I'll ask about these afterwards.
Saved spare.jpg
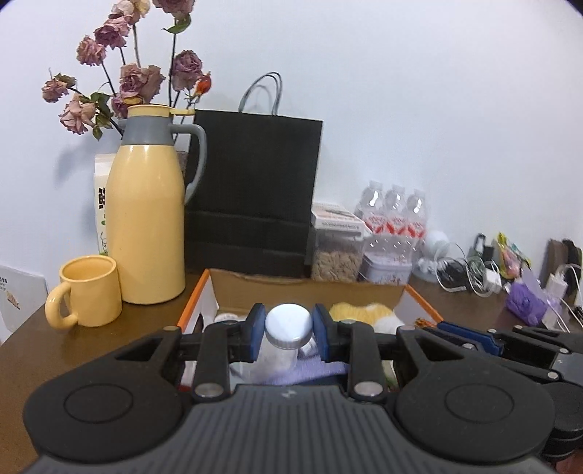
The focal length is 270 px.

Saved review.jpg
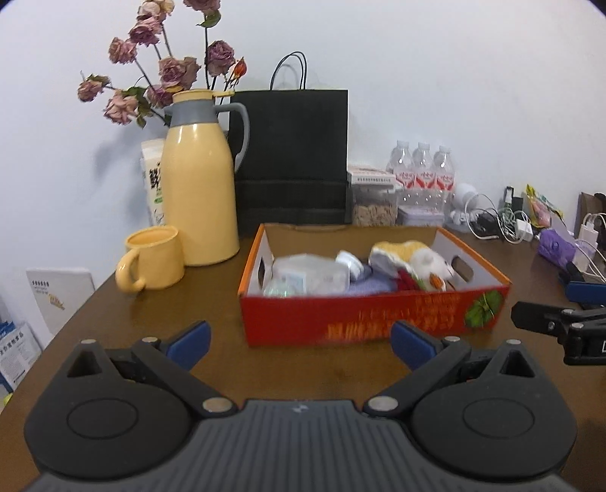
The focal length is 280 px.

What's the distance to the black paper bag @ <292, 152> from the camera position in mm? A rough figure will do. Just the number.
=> 577
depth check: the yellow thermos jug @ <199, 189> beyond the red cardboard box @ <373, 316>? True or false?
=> true
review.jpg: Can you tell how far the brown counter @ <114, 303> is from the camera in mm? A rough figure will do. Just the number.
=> 369
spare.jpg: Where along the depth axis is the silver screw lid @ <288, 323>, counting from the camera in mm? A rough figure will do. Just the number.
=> 137
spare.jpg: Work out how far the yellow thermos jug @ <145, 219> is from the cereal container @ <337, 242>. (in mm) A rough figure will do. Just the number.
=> 356
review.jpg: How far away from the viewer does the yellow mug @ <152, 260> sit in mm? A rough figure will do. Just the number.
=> 394
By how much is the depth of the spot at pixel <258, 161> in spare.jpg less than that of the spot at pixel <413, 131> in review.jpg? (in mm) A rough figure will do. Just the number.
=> 161
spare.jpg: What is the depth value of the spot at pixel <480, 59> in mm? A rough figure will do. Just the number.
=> 540
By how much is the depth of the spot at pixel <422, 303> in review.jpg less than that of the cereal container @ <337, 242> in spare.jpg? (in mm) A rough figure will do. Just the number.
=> 256
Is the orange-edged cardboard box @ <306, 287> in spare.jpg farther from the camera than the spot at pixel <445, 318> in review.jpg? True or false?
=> true
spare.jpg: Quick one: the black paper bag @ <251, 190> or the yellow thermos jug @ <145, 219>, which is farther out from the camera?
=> black paper bag
